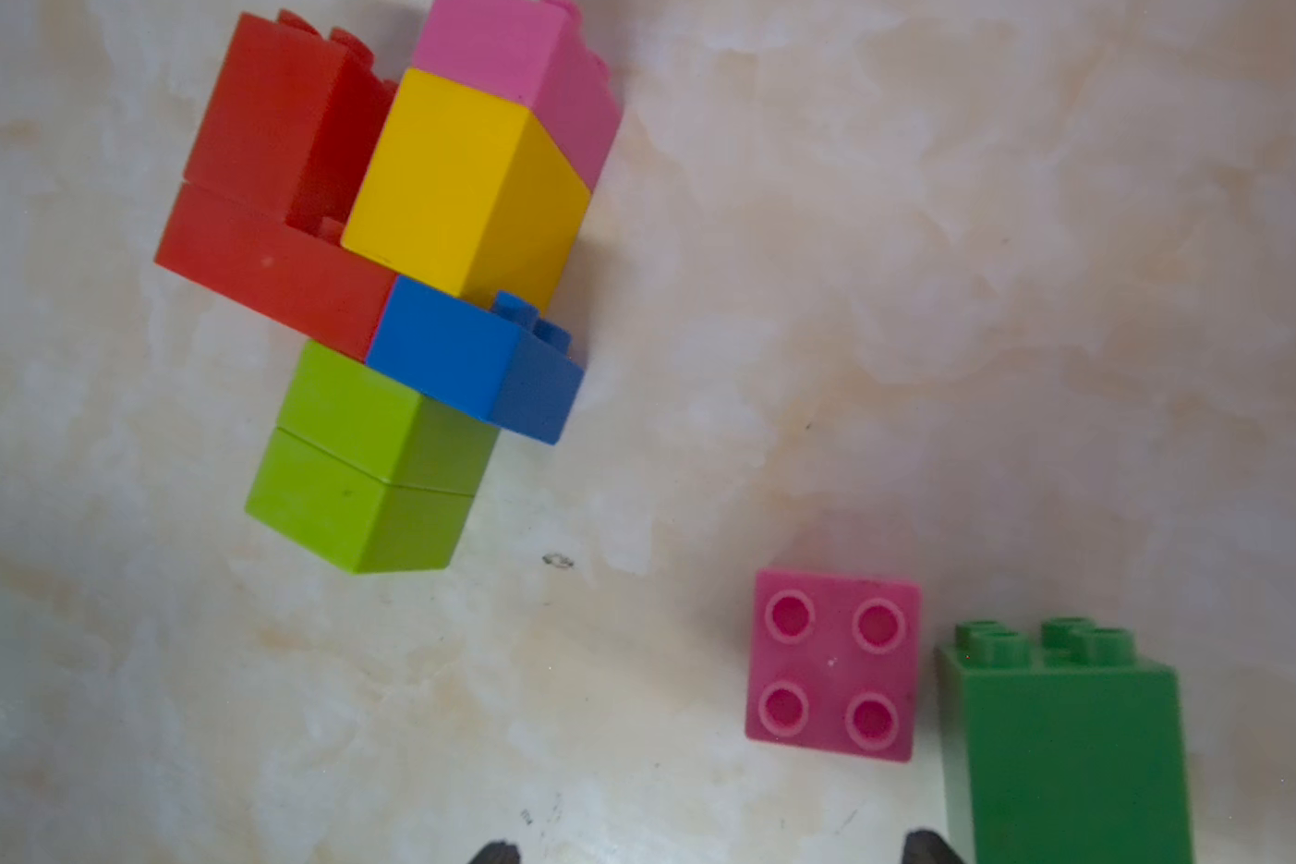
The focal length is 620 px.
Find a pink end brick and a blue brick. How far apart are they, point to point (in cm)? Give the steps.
Pink end brick: at (835, 628), depth ~ 11.8 cm
Blue brick: at (490, 363), depth ~ 12.5 cm
Offset across the image ~ 8.3 cm
Depth offset = 12.5 - 11.8 = 0.7 cm
Straight-line distance = sqrt(offset across the image**2 + depth offset**2) = sqrt(8.3**2 + 0.7**2) = 8.3 cm
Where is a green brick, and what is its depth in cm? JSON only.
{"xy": [1062, 721], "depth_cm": 10.0}
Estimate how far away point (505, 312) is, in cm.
12.8
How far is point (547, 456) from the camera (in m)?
0.155
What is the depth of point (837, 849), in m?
0.137
